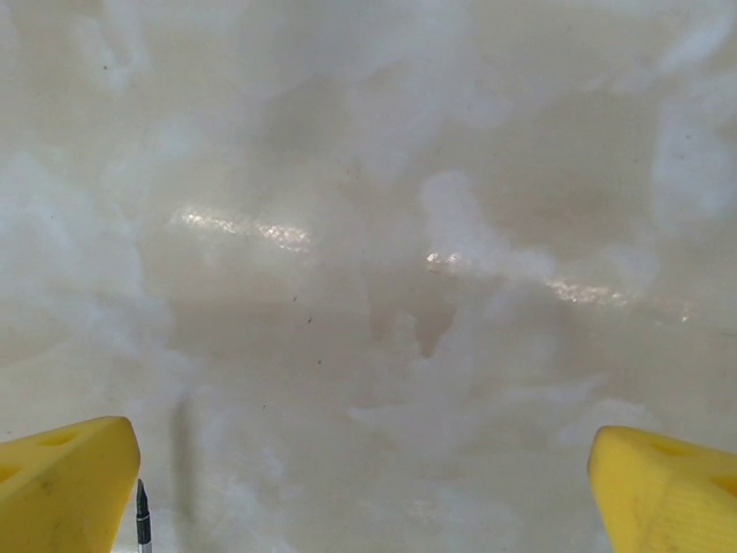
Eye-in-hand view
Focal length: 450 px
Could you estimate how far point (182,325) is from the camera?
A) 6.3 inches B) 1.7 inches C) 4.1 inches D) 2.6 inches
C
Could you estimate how far point (205,406) is from the camera?
A) 4.2 inches B) 2.7 inches
A
Could you estimate how far point (177,484) is from the camera?
A) 8.2 inches B) 29.0 inches C) 15.5 inches D) 4.4 inches
D
Could you estimate how far point (661,219) is from the camera?
A) 3.9 inches B) 7.0 inches
A
Could you estimate how far point (101,536) is from the camera?
A) 3.3 inches B) 2.3 inches C) 1.6 inches
A
Could you estimate how far point (245,354) is from the camera?
A) 4.1 inches B) 18.7 inches C) 8.8 inches
A
Judging from the image, how far is point (182,325) from point (245,354)?
A) 3.2 inches B) 0.6 inches C) 1.1 inches D) 1.8 inches
B
I'd like the distance from the camera to point (57,32).
A) 3.6 inches B) 2.5 inches
A
